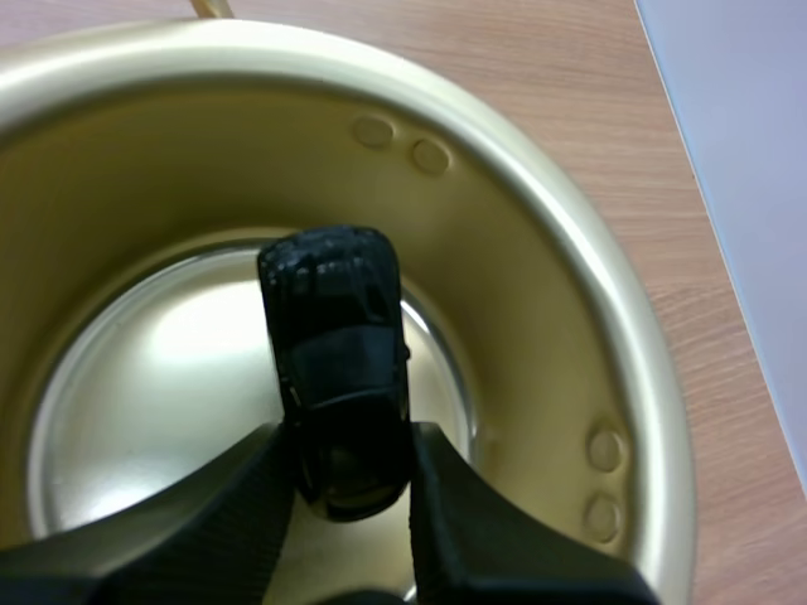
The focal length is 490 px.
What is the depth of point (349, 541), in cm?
14.3
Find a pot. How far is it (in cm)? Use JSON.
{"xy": [530, 265], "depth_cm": 12.0}
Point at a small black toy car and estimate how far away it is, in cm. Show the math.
Location: (342, 358)
Opposite edges: (280, 383), (407, 363)
Span in pixels = √((407 − 280)² + (383 − 363)²) = 129 px
Physical span ≈ 2.6 cm
Depth = focal length × physical span ÷ span in pixels = 490 × 2.6 ÷ 129 = 9.9 cm
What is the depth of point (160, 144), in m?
0.109
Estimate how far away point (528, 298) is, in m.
0.124
